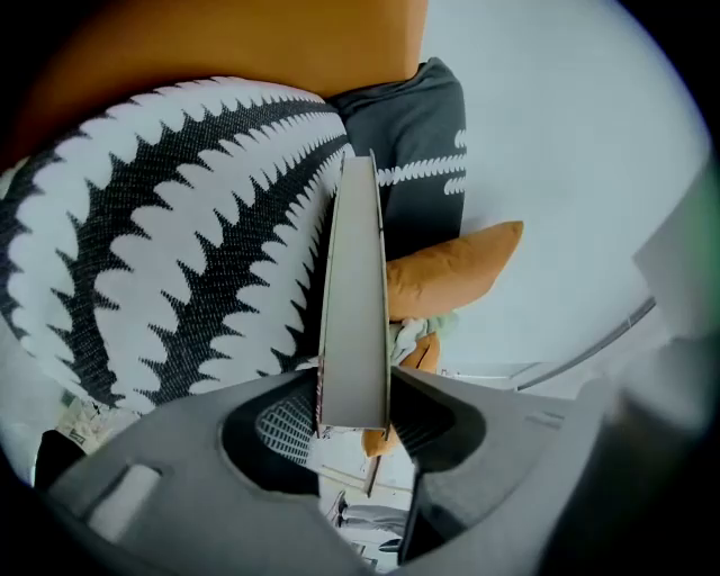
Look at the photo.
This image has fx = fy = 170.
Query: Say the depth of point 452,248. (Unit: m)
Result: 0.47
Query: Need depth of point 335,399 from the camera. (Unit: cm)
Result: 9
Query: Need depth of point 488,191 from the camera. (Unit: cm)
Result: 45
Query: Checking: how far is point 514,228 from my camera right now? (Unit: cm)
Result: 41
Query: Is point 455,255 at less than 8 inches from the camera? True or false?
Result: false
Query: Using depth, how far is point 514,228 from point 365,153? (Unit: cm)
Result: 51
